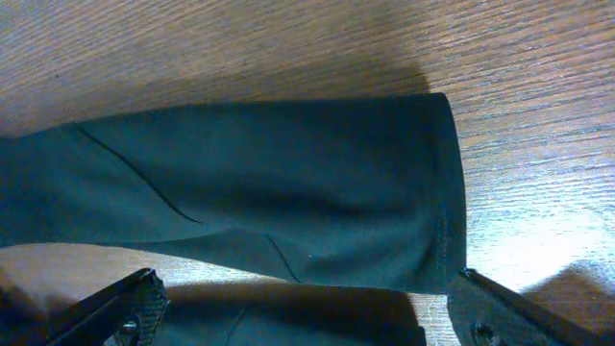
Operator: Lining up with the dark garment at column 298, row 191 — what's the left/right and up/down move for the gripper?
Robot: 0.003 m left, 0.001 m up.
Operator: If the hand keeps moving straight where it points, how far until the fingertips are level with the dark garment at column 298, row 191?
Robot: Around 0.059 m.
